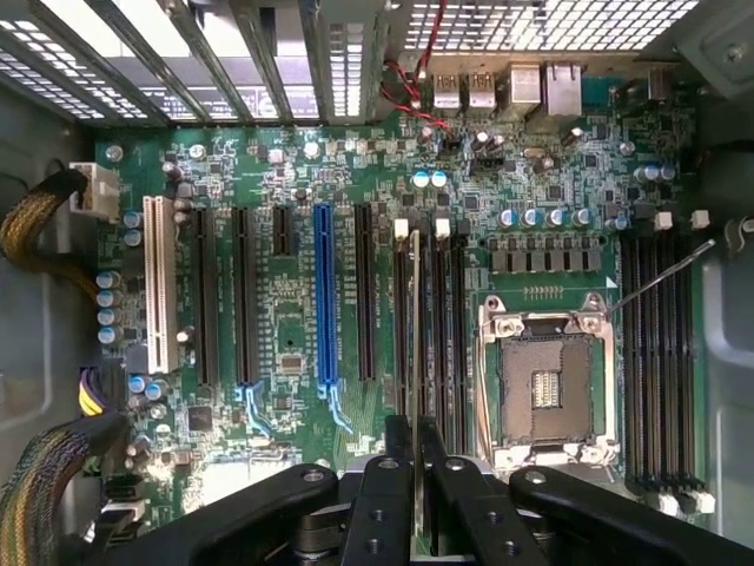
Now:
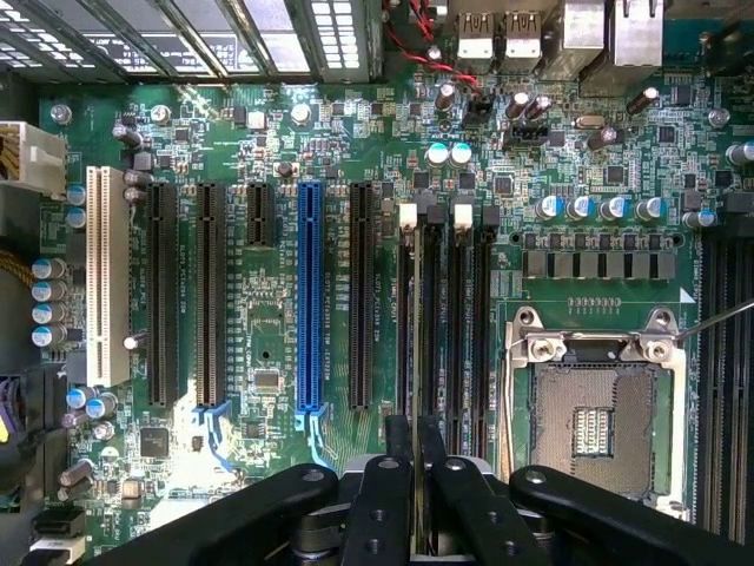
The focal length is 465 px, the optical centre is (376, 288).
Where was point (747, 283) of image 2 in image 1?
[653, 270]
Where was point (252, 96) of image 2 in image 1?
[271, 136]
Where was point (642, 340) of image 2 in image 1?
[579, 316]
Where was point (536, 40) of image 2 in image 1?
[492, 94]
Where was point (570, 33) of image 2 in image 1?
[516, 91]
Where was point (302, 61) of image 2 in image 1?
[314, 108]
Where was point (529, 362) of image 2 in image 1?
[496, 338]
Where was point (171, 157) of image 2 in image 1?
[207, 186]
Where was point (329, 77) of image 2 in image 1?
[333, 120]
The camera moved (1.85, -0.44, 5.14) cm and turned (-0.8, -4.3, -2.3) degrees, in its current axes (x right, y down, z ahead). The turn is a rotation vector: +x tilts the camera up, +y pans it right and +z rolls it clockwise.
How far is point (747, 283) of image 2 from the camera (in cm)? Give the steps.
Match in image 1: (653, 270)
Lens distortion: small
Without the rotation = (653, 270) rotated by (0.8, 4.3, 2.3) degrees = (703, 275)
Disparity in x = 703 − 747 = -44 px
Pixels from centre = 703 − 376 = 327 px
Depth = (focal length × move right − pixels from centre × move ahead) ÷ disparity = (465 × 1.85 − 327 × 5.14) ÷ (-44) = (860.25 − 1680.78) ÷ (-44) = -820.53 ÷ (-44) = 18.6 cm
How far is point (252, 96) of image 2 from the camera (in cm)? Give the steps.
Match in image 1: (271, 136)
Lens distortion: small
Without the rotation = (271, 136) rotated by (0.8, 4.3, 2.3) degrees = (313, 128)
Disparity in x = 313 − 252 = 61 px
Pixels from centre = 313 − 376 = -63 px
Depth = (focal length × move right − pixels from centre × move ahead) ÷ disparity = (465 × 1.85 − (-63) × 5.14) ÷ 61 = (860.25 − (-323.82)) ÷ 61 = 1184.07 ÷ 61 = 19.4 cm
